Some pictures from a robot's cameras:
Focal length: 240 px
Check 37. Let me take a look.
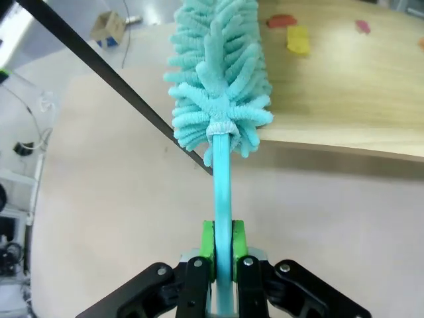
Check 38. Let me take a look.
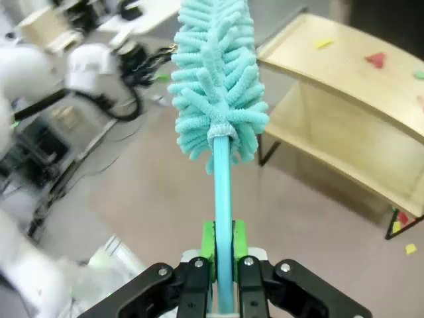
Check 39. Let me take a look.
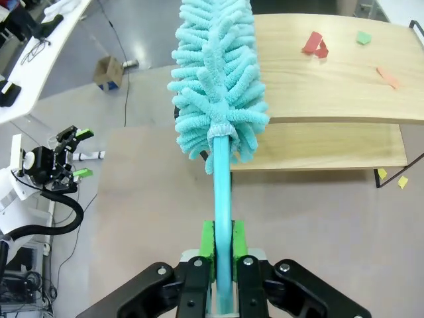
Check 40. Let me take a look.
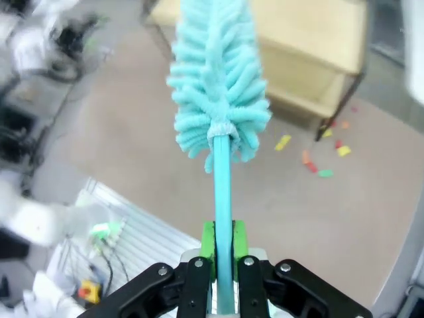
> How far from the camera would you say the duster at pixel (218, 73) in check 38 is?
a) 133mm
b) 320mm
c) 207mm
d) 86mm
a
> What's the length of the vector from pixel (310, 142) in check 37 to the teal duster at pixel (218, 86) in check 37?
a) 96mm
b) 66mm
a
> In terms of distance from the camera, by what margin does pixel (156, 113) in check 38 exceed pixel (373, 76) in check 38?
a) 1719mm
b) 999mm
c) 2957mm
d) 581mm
a
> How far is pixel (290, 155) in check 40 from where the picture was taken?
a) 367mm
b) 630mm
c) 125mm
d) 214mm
b
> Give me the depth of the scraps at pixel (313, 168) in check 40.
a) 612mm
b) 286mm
a
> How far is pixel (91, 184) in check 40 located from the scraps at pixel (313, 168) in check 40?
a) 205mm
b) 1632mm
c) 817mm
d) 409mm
c
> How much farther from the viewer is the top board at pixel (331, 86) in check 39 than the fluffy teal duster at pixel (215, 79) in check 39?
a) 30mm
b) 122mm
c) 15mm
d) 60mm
b
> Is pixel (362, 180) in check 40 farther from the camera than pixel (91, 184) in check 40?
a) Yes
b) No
b
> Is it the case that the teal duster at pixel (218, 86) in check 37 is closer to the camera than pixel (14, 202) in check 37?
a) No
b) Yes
b
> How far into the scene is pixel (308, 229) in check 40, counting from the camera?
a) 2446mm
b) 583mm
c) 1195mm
b
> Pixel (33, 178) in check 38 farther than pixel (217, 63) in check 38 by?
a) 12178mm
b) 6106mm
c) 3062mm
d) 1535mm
d
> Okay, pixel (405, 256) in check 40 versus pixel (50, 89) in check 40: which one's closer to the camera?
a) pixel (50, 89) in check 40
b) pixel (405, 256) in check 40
b
